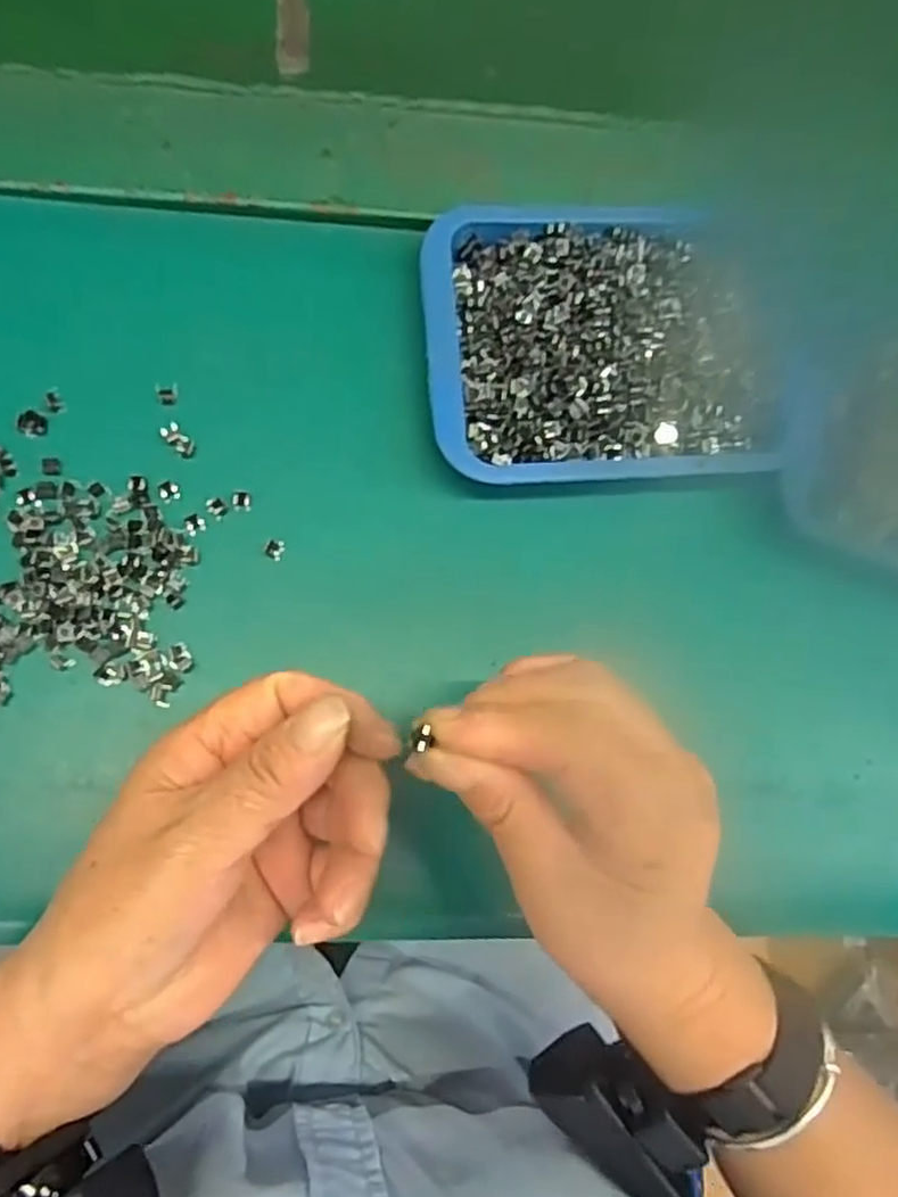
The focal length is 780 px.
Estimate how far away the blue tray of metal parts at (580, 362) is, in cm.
32.4
